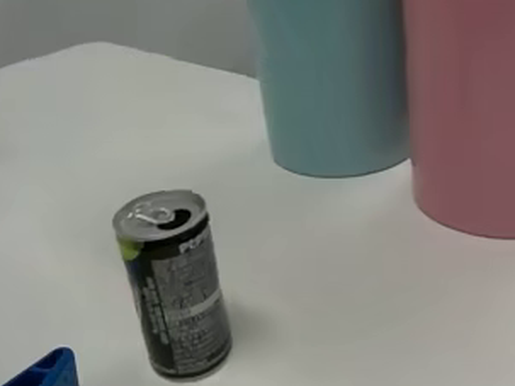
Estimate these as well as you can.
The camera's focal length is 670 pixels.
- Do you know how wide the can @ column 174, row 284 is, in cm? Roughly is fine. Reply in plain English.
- Width-wise, the can @ column 174, row 284 comes in at 5 cm.
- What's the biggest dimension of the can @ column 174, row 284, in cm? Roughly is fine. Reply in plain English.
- Measured along its longest side, the can @ column 174, row 284 is about 11 cm.
